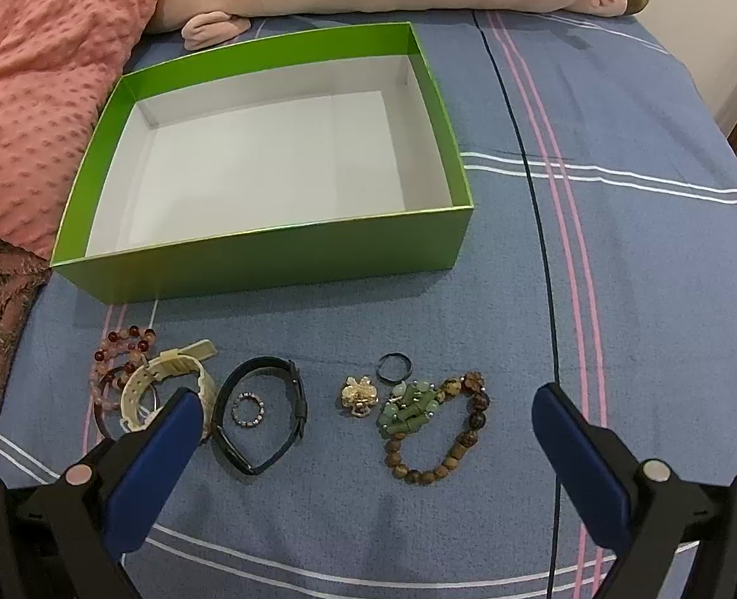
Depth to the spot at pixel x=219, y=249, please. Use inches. 8 inches.
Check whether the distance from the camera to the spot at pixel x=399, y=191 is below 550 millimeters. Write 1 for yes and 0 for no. 1
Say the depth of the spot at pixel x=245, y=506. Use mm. 214 millimeters.
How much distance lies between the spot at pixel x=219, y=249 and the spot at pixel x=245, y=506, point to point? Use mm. 158 millimeters.
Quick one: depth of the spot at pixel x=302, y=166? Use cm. 31 centimeters.
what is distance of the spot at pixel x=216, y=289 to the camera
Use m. 0.26 meters.
